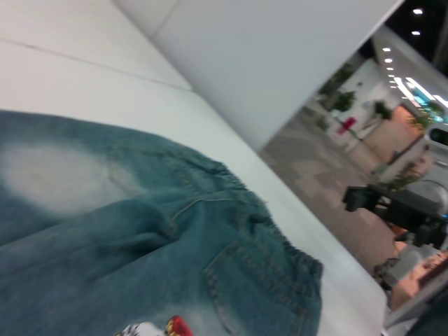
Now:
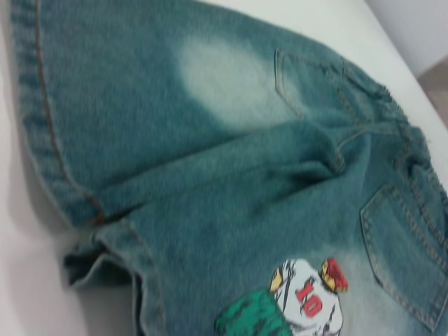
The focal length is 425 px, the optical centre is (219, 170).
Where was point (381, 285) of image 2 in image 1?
[230, 333]
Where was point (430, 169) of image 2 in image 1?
[272, 225]
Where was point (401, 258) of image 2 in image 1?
[250, 306]
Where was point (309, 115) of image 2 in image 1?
[147, 195]
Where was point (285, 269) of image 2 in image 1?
[127, 333]
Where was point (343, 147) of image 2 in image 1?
[178, 217]
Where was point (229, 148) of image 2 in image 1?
[48, 230]
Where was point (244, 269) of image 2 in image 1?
out of view
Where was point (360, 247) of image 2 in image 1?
[207, 302]
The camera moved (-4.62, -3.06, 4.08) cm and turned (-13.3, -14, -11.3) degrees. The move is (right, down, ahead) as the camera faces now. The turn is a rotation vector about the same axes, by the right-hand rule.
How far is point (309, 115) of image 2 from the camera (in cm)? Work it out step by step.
Match in image 1: (147, 195)
Lens distortion: small
Corrected for the turn = (147, 195) rotated by (13.3, 14, 11.3) degrees = (257, 92)
Disparity in x = 257 - 309 = -52 px
Pixels from centre = 257 - 219 = 38 px
Depth = (focal length * move right - pixels from centre * move ahead) / disparity = (425 * (-4.62) - 38 * 4.08) / (-52) = (-1963.5 - 155.04) / (-52) = -2118.54 / (-52) = 40.7 cm
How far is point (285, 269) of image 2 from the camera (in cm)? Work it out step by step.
Match in image 1: (127, 333)
Lens distortion: small
Corrected for the turn = (127, 333) rotated by (13.3, 14, 11.3) degrees = (216, 215)
Disparity in x = 216 - 285 = -69 px
Pixels from centre = 216 - 219 = -3 px
Depth = (focal length * move right - pixels from centre * move ahead) / disparity = (425 * (-4.62) - (-3) * 4.08) / (-69) = (-1963.5 - (-12.24)) / (-69) = -1951.26 / (-69) = 28.3 cm
